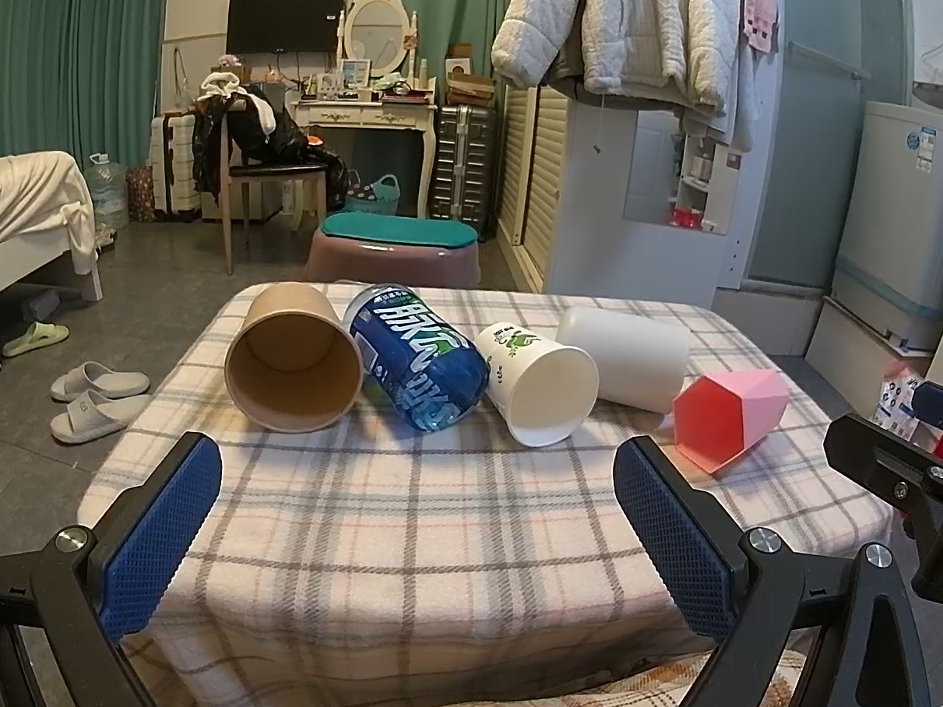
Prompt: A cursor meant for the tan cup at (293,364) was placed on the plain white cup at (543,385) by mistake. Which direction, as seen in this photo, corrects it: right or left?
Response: left

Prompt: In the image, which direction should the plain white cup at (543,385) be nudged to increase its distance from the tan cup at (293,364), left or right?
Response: right

